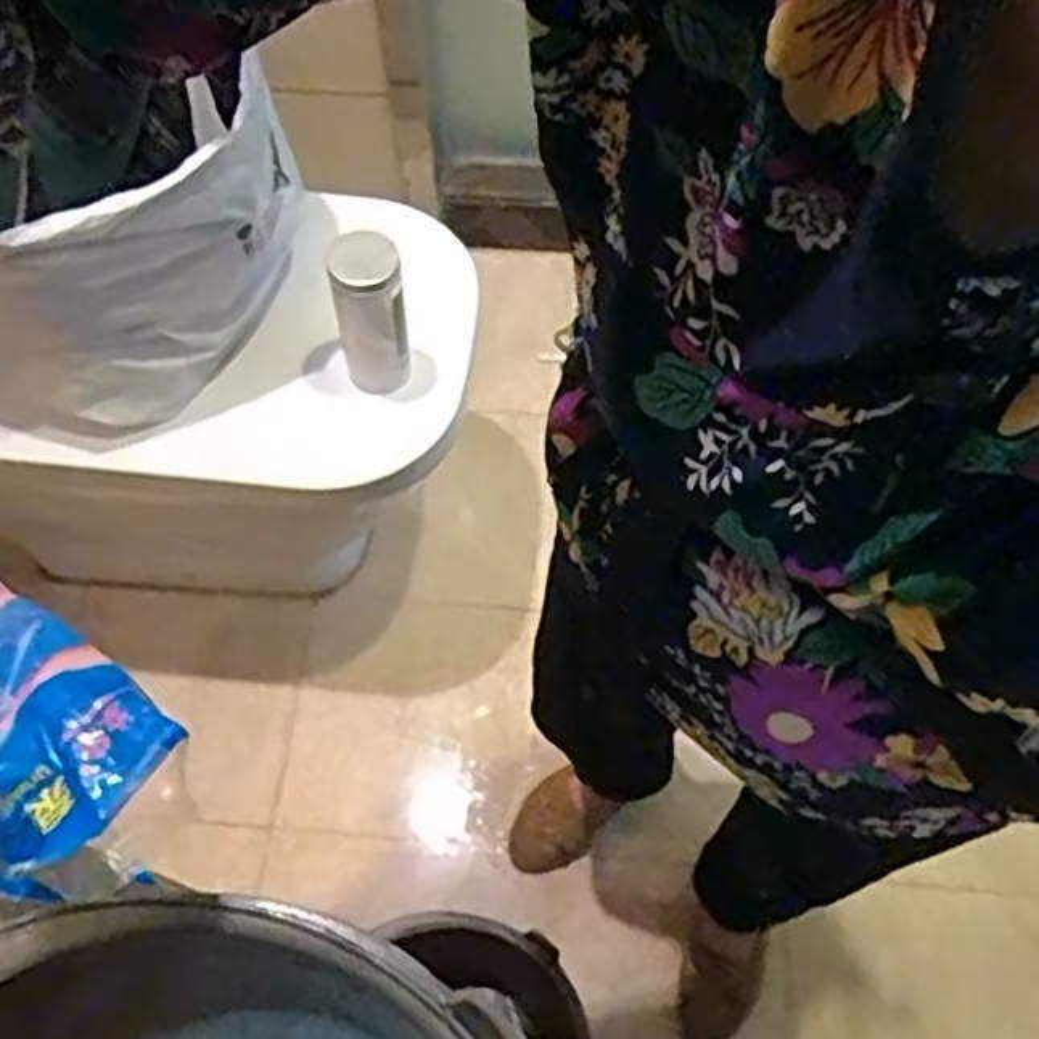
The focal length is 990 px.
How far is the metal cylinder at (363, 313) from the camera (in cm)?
84.9
